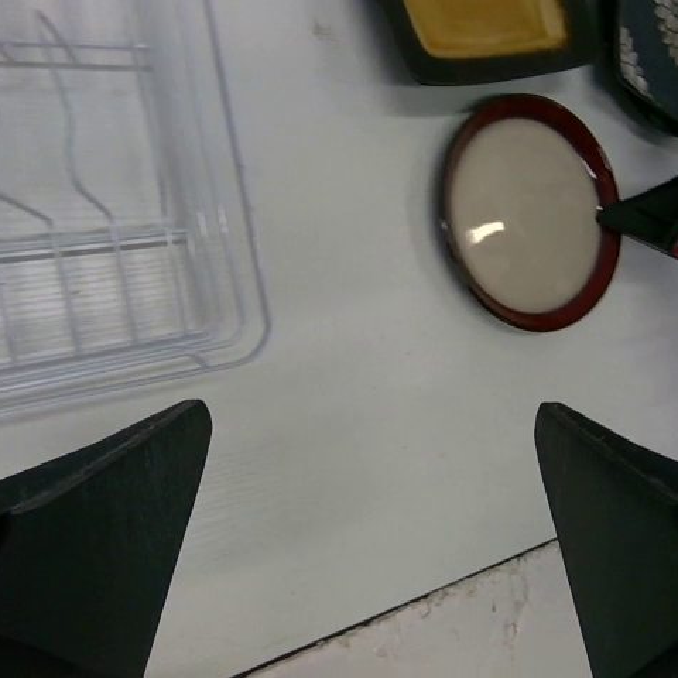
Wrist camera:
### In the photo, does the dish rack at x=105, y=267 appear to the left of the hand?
Yes

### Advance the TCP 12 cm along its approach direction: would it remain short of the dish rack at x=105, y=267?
Yes

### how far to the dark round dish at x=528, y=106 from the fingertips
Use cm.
Roughly 41 cm

